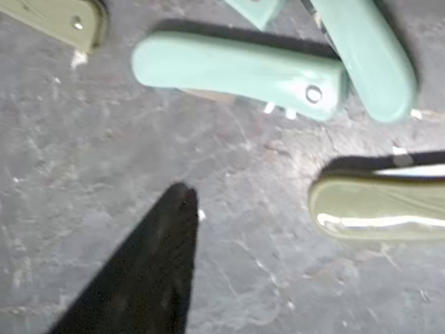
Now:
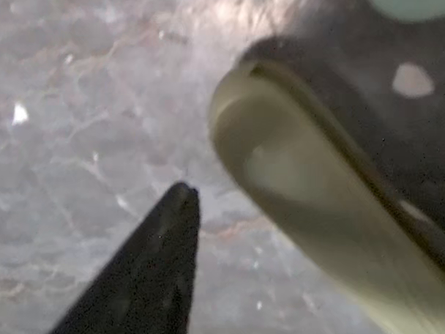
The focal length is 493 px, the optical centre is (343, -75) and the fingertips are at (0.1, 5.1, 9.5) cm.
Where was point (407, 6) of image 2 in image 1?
[385, 115]
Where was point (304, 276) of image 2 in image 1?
[367, 295]
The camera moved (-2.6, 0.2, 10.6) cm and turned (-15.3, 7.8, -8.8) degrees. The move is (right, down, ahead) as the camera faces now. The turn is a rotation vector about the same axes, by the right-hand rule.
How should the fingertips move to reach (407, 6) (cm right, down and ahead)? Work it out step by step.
In image 1: (385, 115)
Lens distortion: small
With the camera's turn undone = (385, 115) rotated by (15.3, -7.8, 8.8) degrees = (299, -26)
Shift in x = 299 - 407 = -108 px
Pixels from centre = 299 - 343 = -44 px
Depth = (focal length × move right - pixels from centre × move ahead) / shift = (493 × (-2.6) - (-44) × 10.6) / (-108) = (-1281.8 - (-466.4)) / (-108) = -815.4 / (-108) = 7.5 cm
Right of the camera = (x - centre x) × depth / focal length = (407 - 343) × 7.5 / 493 = 1.0 cm
Down from the camera = (y - centre y) × depth / focal length = (6 - (-75)) × 7.5 / 493 = 1.2 cm
From the fingertips = (right, down, depth) - fingertips = (1.0, 1.2, 7.5) - (0.1, 5.1, 9.5) = (0.9, -3.9, -2.0) cm
Would closing now pinch that exact spot? no
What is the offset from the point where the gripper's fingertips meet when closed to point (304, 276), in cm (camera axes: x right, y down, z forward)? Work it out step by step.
In image 1: (367, 295)
Lens distortion: small, but non-square pixels can throw off triangulation
Depth by eye ≈ 11.2 cm
Right of the camera ≈ -0.9 cm
Down from the camera ≈ 7.4 cm
From the fingertips = (right, down, depth) - fingertips = (-0.9, 7.4, 11.2) - (0.1, 5.1, 9.5) = (-1.0, 2.3, 1.7) cm
Would closing now pinch that exact spot? no
